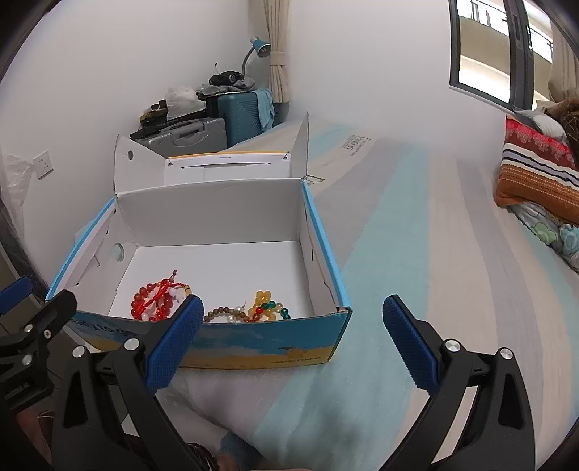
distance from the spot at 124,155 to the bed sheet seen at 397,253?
around 558 mm
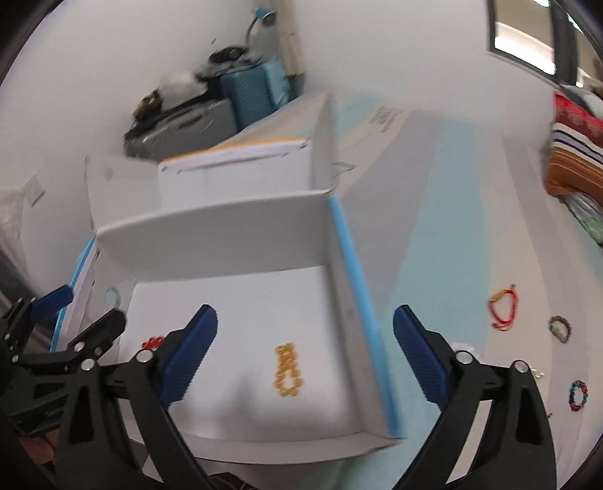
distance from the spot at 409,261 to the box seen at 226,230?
around 256 mm
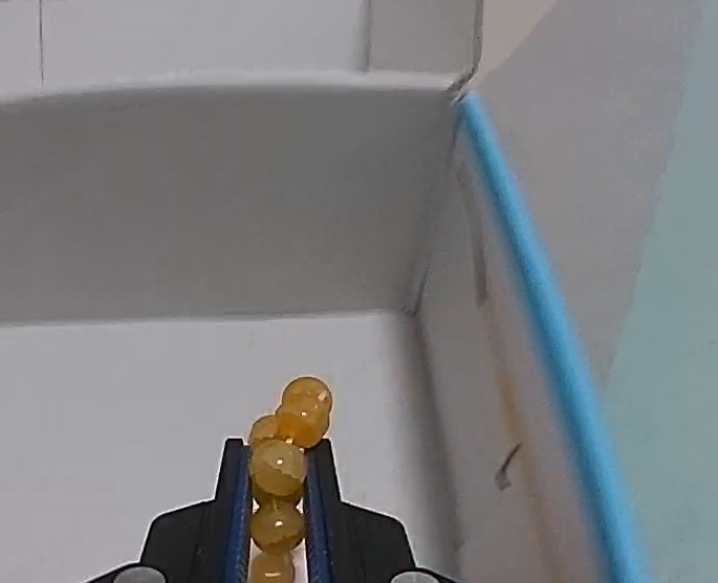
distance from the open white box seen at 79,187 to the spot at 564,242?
around 247 mm
